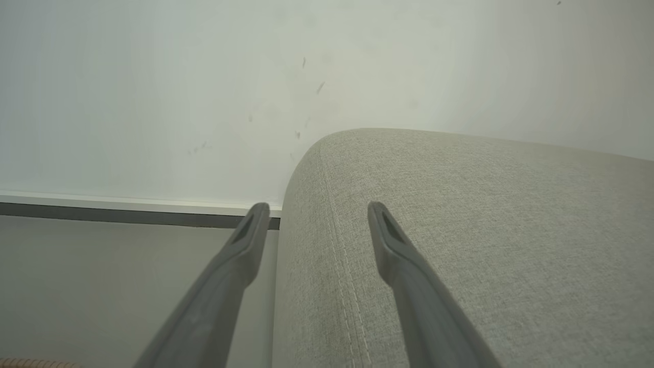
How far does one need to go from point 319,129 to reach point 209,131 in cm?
20.4

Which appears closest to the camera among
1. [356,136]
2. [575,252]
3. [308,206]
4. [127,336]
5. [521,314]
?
[521,314]

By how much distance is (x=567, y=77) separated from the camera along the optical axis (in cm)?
44.5

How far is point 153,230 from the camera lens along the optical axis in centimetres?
54.5

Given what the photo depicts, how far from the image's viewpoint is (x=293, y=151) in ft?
1.613

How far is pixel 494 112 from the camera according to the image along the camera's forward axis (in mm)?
478

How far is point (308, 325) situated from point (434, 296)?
111 mm

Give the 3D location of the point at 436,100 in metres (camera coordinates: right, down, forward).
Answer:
(0.206, -0.193, 0.457)

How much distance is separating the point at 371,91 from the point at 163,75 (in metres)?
0.350

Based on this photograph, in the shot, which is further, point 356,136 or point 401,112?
point 401,112

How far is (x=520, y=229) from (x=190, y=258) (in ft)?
1.791

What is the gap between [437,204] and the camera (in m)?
0.185

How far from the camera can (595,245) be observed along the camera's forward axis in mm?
158

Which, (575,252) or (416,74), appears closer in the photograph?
(575,252)

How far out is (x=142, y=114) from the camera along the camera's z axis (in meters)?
0.426

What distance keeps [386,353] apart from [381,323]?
1.4 centimetres

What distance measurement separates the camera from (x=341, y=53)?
0.400 meters

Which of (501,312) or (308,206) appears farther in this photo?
(308,206)

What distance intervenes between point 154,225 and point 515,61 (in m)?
0.805

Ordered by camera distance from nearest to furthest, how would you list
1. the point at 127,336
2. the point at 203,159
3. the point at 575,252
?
the point at 575,252 → the point at 127,336 → the point at 203,159

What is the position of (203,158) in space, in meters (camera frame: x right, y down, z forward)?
(-0.243, -0.090, 0.485)

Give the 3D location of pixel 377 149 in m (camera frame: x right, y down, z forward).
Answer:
(0.055, -0.058, 0.261)

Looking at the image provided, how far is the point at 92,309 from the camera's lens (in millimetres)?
397
